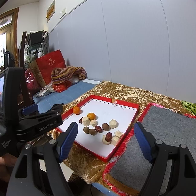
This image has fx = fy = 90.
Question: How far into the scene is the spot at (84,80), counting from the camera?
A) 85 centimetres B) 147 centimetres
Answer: A

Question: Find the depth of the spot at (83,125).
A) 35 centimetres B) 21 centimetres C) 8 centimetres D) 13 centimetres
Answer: A

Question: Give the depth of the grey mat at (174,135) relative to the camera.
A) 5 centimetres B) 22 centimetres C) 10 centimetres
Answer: B

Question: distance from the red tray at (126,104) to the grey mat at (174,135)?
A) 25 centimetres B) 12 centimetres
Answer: A

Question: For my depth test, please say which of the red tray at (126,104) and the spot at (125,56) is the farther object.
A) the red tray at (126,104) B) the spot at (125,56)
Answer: B

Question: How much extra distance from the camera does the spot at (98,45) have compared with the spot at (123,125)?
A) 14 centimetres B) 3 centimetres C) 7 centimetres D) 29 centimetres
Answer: D

